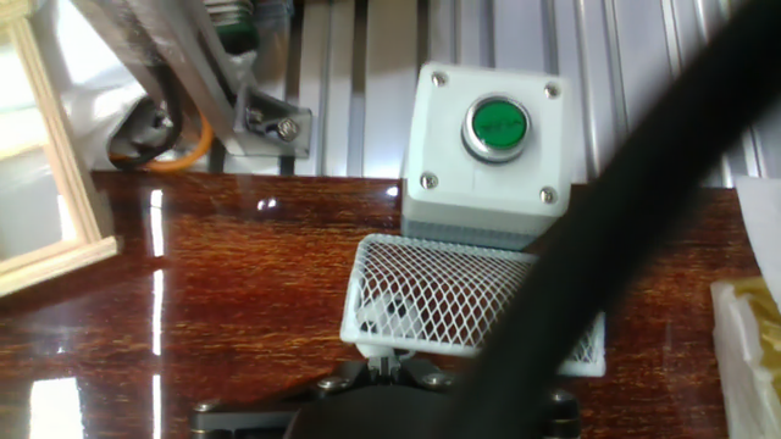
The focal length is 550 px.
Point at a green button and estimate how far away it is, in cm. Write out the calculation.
Position in the image: (500, 123)
Edge pixels: (481, 106), (518, 142)
Apparent span = √((518 − 481)² + (142 − 106)²) = 52 px
Real span ≈ 2.2 cm
Depth = focal length × real span / apparent span = 550 × 2.2 / 52 = 23.3 cm
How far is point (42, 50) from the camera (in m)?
0.276
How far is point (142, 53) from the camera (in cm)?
20.8
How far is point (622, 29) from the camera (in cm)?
35.5
